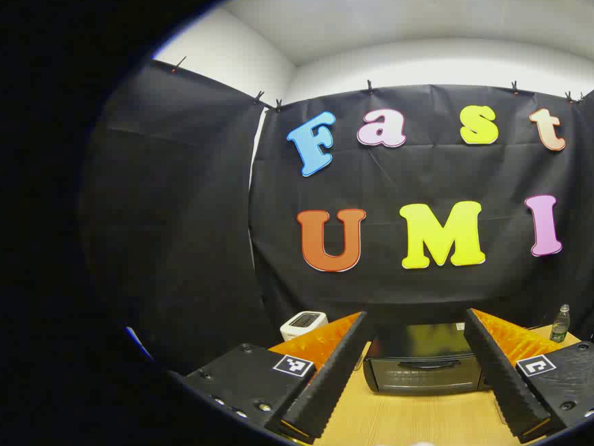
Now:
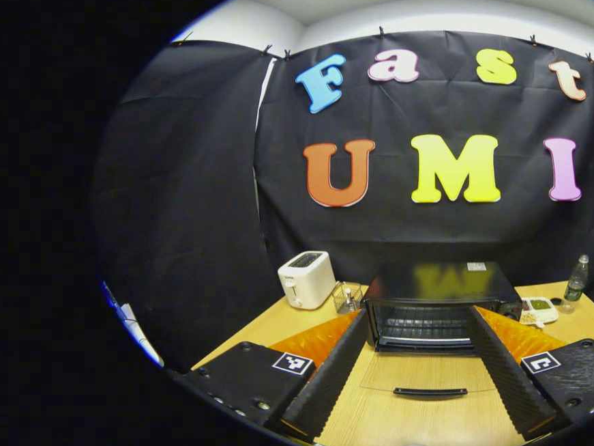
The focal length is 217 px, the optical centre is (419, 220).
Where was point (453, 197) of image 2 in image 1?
[440, 262]
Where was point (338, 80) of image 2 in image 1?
[328, 142]
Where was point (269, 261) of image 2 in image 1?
[268, 317]
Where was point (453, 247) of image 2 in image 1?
[443, 306]
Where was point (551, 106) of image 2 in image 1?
[531, 161]
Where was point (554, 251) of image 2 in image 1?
[538, 301]
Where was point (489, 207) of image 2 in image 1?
[475, 268]
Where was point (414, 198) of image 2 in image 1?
[405, 265]
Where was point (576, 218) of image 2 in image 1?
[559, 267]
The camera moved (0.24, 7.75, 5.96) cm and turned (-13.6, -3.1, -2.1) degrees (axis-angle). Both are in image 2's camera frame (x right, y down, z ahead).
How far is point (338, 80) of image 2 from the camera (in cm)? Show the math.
In image 1: (328, 142)
Lens distortion: too large to triangulate
Depth ≈ 66.8 cm
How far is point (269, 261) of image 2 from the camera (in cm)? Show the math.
In image 1: (268, 317)
Lens distortion: too large to triangulate
Depth ≈ 78.8 cm
